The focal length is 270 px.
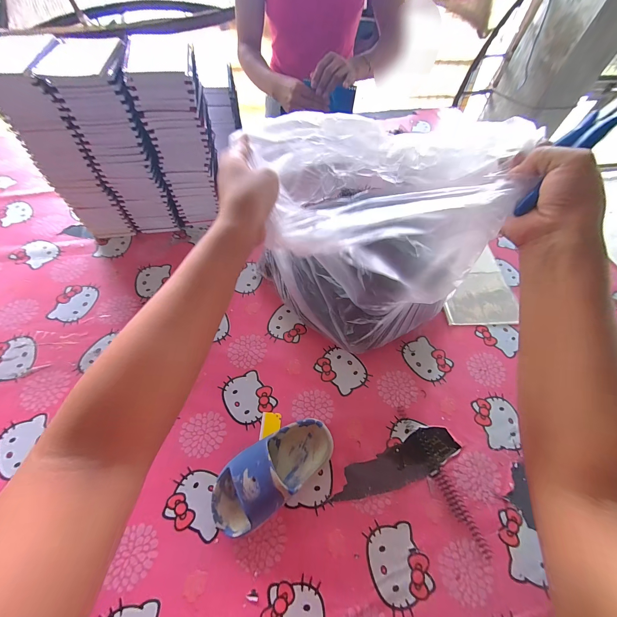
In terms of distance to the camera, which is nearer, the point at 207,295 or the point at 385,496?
the point at 207,295

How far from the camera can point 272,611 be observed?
0.314 meters

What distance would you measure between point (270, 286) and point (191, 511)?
376 mm

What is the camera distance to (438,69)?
4.717ft

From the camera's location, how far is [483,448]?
409 millimetres

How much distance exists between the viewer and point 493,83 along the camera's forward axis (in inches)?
64.15

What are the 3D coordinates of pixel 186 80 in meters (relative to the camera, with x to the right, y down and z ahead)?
(-0.186, -0.349, 0.408)

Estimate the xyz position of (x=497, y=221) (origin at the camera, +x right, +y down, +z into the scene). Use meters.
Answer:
(0.171, -0.079, 0.242)

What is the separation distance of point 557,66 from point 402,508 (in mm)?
2053

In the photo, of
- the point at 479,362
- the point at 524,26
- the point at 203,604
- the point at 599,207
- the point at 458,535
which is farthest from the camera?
the point at 524,26

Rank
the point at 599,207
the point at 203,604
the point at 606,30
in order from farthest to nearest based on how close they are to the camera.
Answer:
the point at 606,30 → the point at 203,604 → the point at 599,207

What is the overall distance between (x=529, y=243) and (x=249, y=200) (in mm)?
254

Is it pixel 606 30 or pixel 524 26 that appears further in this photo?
pixel 524 26

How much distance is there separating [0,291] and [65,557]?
63.2 centimetres

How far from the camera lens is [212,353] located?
469 mm

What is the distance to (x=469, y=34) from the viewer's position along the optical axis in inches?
53.25

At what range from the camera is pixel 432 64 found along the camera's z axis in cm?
141.1

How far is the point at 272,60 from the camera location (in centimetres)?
86.5

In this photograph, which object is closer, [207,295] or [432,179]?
[207,295]

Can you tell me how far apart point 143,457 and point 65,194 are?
0.568 metres

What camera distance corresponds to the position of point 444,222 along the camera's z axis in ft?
0.776

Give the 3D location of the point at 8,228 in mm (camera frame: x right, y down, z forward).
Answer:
(-672, -180, 597)

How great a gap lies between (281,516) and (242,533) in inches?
2.05
